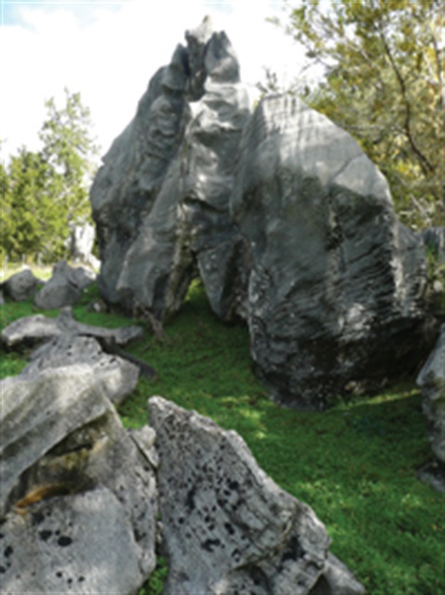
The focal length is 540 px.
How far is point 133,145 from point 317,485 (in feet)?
38.2

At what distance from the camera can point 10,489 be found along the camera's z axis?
438 cm

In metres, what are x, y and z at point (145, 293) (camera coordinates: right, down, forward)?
(-1.94, -0.09, 13.55)

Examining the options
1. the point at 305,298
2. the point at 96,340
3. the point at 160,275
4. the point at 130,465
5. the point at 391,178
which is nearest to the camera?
the point at 130,465

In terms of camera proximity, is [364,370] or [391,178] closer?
[364,370]

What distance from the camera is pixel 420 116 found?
1469 centimetres

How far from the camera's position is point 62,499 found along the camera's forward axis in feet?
15.5

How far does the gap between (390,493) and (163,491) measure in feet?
8.99

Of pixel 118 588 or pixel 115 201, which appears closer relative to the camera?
pixel 118 588

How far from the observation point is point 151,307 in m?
13.5

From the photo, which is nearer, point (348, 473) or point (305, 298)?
point (348, 473)

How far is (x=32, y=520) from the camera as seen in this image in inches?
179

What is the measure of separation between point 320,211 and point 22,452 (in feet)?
19.1

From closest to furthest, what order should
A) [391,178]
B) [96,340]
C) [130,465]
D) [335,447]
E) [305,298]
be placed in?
1. [130,465]
2. [335,447]
3. [305,298]
4. [96,340]
5. [391,178]

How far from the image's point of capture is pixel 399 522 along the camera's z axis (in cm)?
582

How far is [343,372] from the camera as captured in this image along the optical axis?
8945mm

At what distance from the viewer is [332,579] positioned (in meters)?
4.58

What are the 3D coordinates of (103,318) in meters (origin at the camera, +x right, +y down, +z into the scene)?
(-3.27, 0.59, 14.82)

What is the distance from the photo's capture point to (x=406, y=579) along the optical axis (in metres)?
4.93

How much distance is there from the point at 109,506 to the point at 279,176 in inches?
228

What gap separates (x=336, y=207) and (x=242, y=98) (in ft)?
20.7

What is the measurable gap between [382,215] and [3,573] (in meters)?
7.07

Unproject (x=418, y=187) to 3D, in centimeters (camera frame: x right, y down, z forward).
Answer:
(544, -304, 1498)
